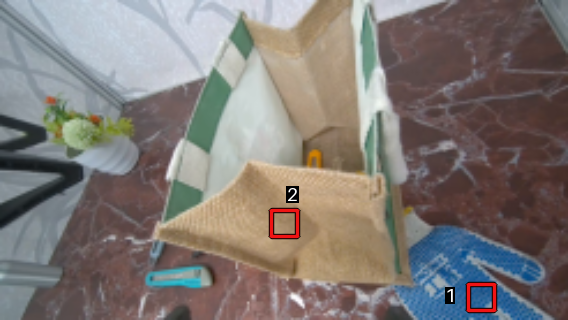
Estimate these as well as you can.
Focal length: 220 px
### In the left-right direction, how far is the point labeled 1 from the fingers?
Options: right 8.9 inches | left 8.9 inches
right 8.9 inches

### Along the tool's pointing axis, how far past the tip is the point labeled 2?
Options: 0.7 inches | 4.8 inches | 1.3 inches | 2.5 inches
4.8 inches

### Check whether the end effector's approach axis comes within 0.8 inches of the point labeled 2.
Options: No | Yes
No

